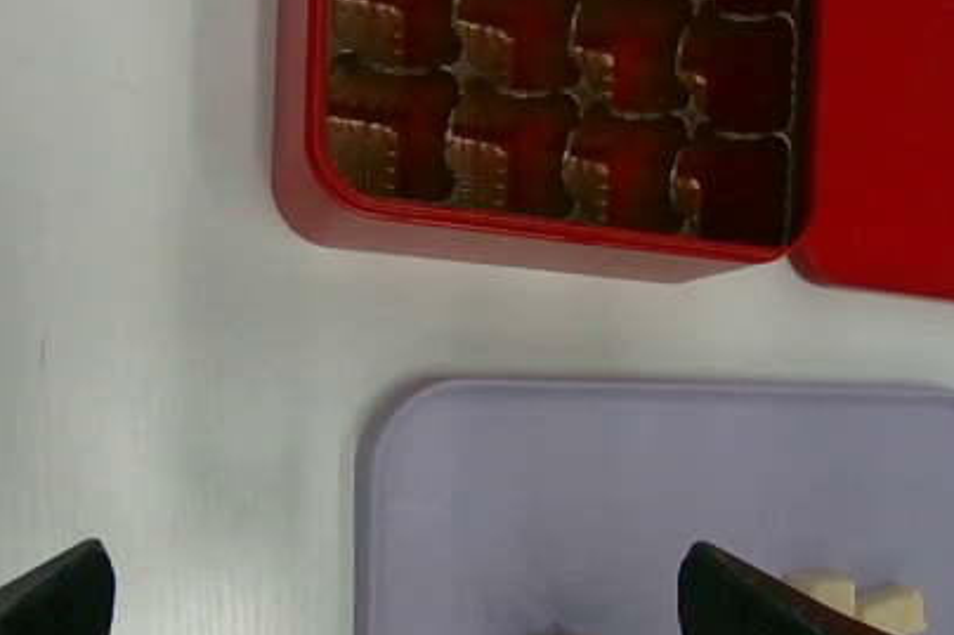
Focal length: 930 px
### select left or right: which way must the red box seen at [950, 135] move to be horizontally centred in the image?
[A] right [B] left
B

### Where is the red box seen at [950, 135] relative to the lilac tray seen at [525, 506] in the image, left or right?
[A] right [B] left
A

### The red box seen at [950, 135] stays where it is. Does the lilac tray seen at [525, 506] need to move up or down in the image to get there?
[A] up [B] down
A

